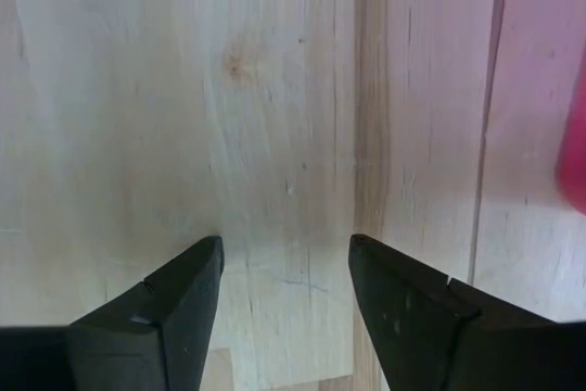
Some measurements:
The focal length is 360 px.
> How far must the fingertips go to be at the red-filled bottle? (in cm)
My estimate: 9.9 centimeters.
